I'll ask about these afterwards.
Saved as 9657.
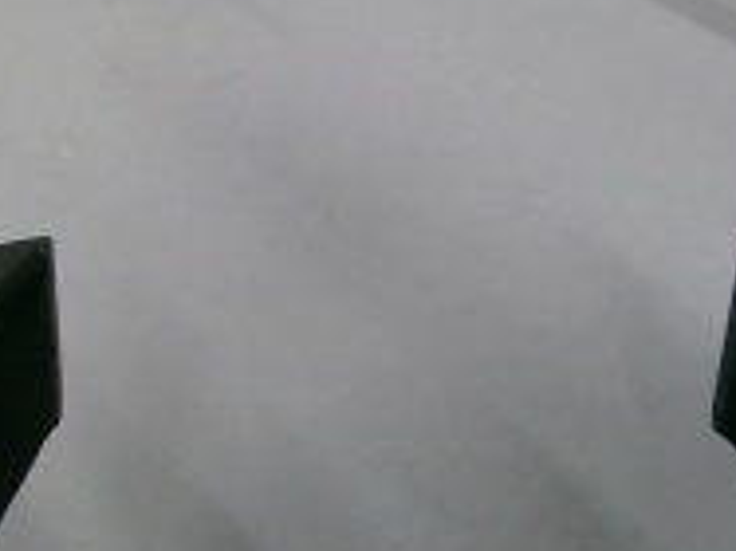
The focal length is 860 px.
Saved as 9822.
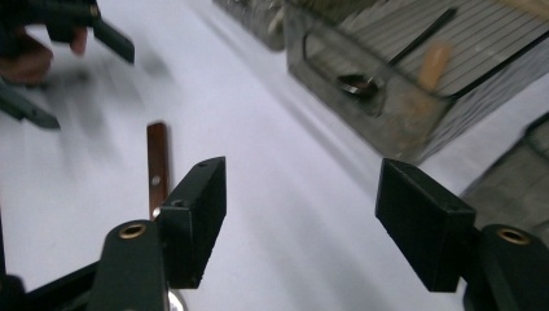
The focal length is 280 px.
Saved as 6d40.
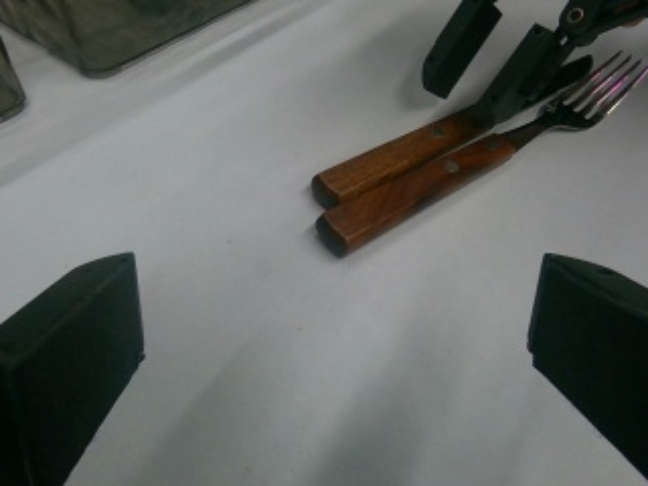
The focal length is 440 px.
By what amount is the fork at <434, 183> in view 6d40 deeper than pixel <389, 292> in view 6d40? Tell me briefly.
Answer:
The fork at <434, 183> in view 6d40 is 1.0 inches farther back.
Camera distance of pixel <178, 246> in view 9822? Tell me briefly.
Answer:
Looks like 2.7 inches.
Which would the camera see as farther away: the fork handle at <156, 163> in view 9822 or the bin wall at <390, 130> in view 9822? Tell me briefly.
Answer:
That's the fork handle.
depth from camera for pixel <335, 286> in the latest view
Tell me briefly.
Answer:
I'd estimate 5.9 inches.
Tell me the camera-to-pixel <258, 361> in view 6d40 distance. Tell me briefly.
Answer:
It's roughly 5.1 inches from the lens.
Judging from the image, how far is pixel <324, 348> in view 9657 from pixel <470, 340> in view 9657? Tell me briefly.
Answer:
0.9 inches
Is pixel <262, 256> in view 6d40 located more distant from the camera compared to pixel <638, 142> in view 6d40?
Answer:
no
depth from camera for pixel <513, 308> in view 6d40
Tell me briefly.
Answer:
Depth: 6.2 inches.
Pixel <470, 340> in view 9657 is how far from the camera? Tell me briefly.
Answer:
Approximately 5.3 inches.
